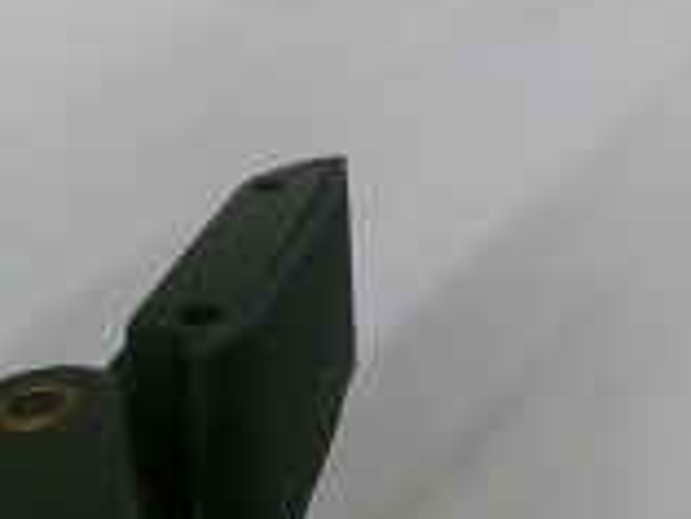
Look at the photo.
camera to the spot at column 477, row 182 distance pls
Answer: 6.9 in
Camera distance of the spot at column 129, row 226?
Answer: 6.8 in
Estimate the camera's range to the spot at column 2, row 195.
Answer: 6.9 in
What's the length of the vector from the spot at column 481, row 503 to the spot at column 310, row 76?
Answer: 3.3 in
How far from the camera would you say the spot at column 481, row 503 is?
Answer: 6.3 in
